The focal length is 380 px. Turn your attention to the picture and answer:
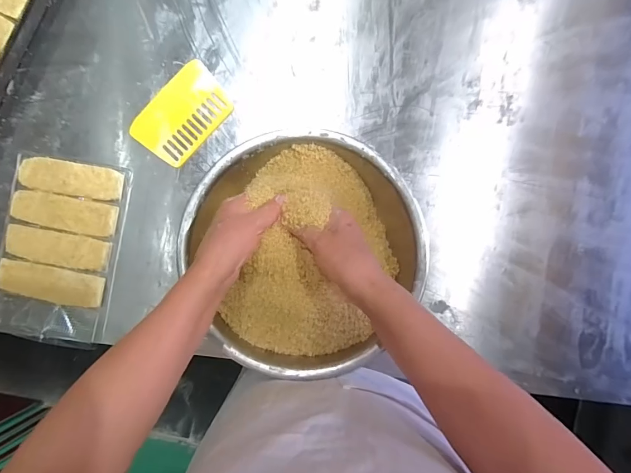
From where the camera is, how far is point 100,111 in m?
0.622

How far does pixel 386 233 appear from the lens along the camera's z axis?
58.2cm

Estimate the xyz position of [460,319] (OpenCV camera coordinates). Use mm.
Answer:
(217, 126, 601)

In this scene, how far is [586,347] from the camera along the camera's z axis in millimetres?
606

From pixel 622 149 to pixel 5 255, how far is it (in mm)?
1000

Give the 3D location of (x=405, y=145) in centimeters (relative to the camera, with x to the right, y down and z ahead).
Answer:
(13.9, -14.3, 61.5)

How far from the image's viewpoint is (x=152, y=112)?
60.9 centimetres

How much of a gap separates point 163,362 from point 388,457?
0.693 feet

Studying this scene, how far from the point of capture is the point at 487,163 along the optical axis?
62.1cm

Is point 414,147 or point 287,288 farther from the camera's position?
point 414,147

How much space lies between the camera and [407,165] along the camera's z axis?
0.615m

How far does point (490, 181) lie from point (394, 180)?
19.7cm

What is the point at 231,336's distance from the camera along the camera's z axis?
1.694 feet

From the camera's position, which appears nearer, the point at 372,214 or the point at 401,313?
the point at 401,313

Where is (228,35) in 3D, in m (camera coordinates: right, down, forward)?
(-0.147, -0.336, 0.626)

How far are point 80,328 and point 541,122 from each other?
0.800m

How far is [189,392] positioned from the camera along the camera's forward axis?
1.379 m

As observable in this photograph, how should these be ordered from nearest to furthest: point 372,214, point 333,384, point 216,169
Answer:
point 333,384 < point 216,169 < point 372,214

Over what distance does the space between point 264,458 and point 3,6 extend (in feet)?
2.678

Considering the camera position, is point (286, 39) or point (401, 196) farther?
point (286, 39)

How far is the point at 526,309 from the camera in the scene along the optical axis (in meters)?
0.609

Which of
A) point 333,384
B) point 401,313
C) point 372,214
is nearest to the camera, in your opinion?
point 401,313

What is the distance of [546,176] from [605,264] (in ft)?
0.505
